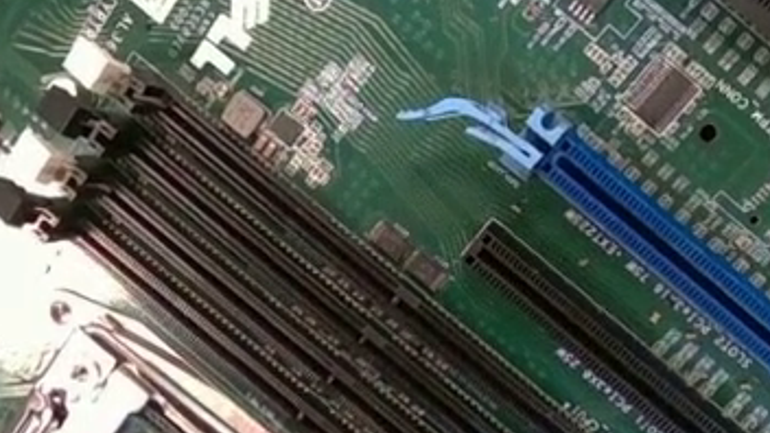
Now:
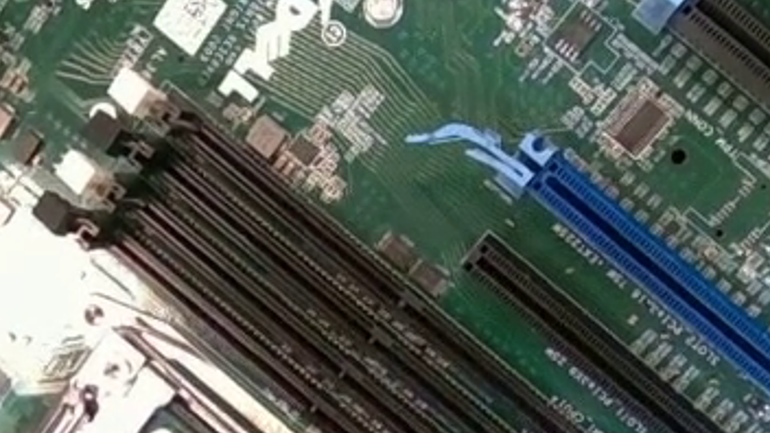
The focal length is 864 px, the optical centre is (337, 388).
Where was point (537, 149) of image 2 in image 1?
[546, 126]
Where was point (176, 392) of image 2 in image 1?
[149, 397]
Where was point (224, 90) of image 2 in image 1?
[196, 62]
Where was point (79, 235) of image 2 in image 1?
[37, 225]
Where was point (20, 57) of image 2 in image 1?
out of view
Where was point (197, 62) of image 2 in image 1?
[167, 31]
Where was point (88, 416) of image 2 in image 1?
[57, 422]
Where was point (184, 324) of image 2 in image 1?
[158, 323]
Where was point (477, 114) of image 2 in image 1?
[480, 87]
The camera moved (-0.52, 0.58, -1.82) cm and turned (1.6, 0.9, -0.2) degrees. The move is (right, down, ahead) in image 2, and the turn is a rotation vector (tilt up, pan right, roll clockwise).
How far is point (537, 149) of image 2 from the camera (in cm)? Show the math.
In image 1: (546, 126)
Lens distortion: small
Corrected for the turn = (546, 126) rotated by (-1.6, -0.9, 0.2) degrees = (531, 154)
Parallax in x = 531 − 537 = -6 px, too small to triangulate
Depth ≈ 16.3 cm
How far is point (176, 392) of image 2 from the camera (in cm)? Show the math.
In image 1: (149, 397)
Lens distortion: small
Corrected for the turn = (149, 397) rotated by (-1.6, -0.9, 0.2) degrees = (135, 421)
Parallax in x = 135 − 176 = -41 px
Pixels from centre = 135 − 337 = -202 px
Depth = (focal length × move right − pixels from centre × move ahead) ÷ parallax = (864 × (-0.52) − (-202) × (-1.82)) ÷ (-41) = (-449.28 − 367.64) ÷ (-41) = -816.92 ÷ (-41) = 19.9 cm
